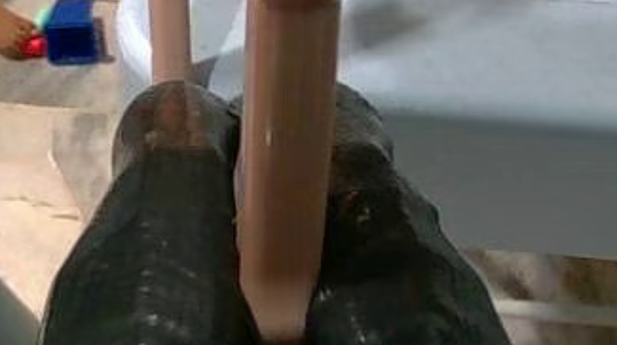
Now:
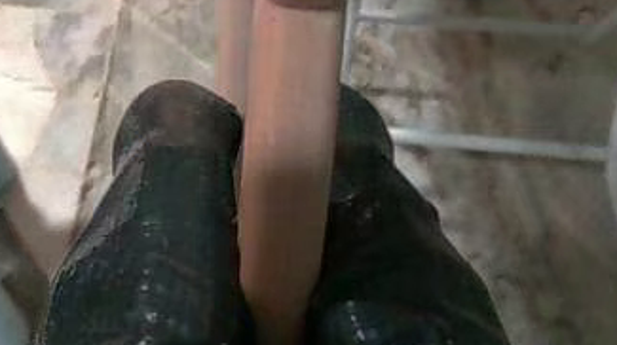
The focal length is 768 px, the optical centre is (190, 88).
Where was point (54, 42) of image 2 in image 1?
[76, 153]
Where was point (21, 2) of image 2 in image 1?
[36, 101]
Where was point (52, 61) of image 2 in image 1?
[75, 179]
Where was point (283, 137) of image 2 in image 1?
moved
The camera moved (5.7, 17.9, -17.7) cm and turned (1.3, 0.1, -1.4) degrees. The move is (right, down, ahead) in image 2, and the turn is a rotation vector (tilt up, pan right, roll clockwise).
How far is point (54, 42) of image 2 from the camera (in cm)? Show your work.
In image 1: (76, 153)
Lens distortion: small
With the camera's turn undone = (76, 153) rotated by (-1.3, -0.1, 1.4) degrees = (73, 168)
Shift in y = 168 - 42 = 126 px
Pixels from centre = 168 - 88 = 80 px
Depth = (focal length * move down - pixels from centre * move ahead) / shift = (768 * 17.9 - 80 * (-17.7)) / 126 = (13747.2 - (-1416)) / 126 = 15163.2 / 126 = 120.3 cm
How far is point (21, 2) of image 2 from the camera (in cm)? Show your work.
In image 1: (36, 101)
Lens distortion: small
With the camera's turn undone = (36, 101) rotated by (-1.3, -0.1, 1.4) degrees = (34, 115)
Shift in y = 115 - 2 = 113 px
Pixels from centre = 115 - 88 = 27 px
Depth = (focal length * move down - pixels from centre * move ahead) / shift = (768 * 17.9 - 27 * (-17.7)) / 113 = (13747.2 - (-477.9)) / 113 = 14225.1 / 113 = 125.9 cm
